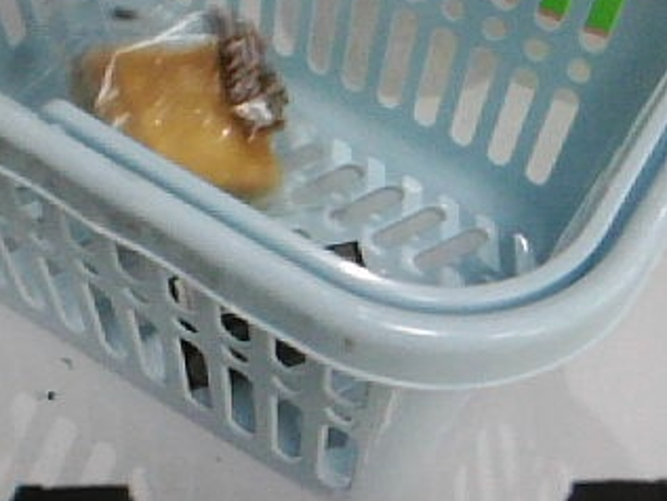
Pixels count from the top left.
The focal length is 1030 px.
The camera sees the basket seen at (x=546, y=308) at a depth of 0.228 m.
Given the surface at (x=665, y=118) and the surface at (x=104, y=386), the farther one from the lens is the surface at (x=104, y=386).
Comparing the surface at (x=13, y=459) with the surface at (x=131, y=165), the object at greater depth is the surface at (x=13, y=459).
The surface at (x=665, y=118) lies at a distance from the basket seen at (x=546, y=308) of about 0.073 m.
